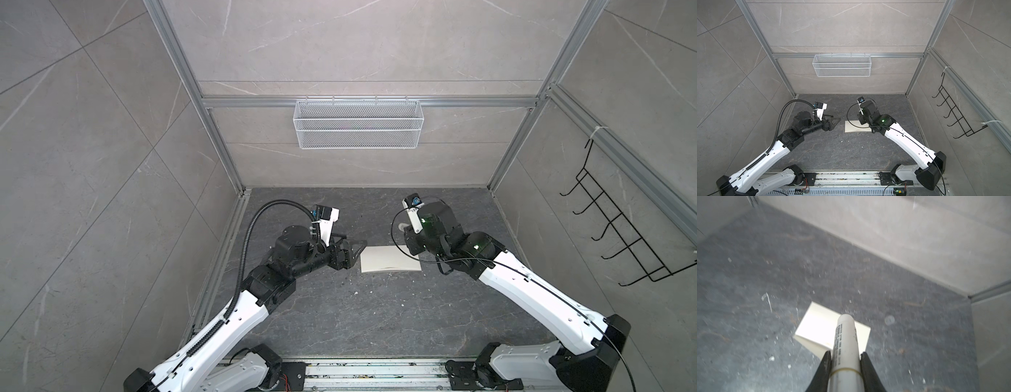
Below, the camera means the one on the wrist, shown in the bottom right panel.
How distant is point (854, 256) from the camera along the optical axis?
498mm

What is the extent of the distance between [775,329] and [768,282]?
164mm

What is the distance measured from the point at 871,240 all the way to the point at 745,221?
578mm

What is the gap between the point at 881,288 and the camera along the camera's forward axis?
0.448 meters

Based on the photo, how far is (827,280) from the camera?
0.428 m

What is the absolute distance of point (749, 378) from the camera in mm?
281

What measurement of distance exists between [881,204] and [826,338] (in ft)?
1.543

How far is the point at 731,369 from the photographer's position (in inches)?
11.17

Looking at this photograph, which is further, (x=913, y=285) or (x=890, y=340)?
(x=913, y=285)

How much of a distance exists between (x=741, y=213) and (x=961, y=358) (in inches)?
41.67

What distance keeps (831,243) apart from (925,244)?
0.394m

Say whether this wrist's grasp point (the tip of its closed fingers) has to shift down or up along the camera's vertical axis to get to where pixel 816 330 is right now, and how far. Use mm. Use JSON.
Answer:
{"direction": "down", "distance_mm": 57}

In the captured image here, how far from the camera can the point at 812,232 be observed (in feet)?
1.711

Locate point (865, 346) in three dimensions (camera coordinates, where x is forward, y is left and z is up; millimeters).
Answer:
(350, -60, -158)

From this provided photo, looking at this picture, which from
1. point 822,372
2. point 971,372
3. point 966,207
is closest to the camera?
point 822,372

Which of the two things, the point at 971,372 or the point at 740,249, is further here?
the point at 740,249

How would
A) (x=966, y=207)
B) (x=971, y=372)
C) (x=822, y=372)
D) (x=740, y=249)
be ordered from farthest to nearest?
1. (x=740, y=249)
2. (x=971, y=372)
3. (x=966, y=207)
4. (x=822, y=372)

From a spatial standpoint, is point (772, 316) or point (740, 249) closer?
point (772, 316)

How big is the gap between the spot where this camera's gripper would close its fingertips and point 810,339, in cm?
27.7

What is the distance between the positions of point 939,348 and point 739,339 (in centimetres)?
63.8

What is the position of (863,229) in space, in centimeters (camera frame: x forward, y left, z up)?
(48.5, -7.1, 26.9)

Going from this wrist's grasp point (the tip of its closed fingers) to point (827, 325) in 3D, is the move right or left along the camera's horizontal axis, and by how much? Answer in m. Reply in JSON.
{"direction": "left", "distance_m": 0.064}

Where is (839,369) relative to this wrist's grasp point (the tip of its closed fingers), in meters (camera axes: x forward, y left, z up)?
(-0.023, 0.004, 0.005)

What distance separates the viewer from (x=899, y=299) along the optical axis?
440 millimetres

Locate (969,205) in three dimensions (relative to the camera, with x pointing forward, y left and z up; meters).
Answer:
(0.312, -0.348, 0.235)

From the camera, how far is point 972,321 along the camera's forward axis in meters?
0.447

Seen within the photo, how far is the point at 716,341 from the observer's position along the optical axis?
0.303 m
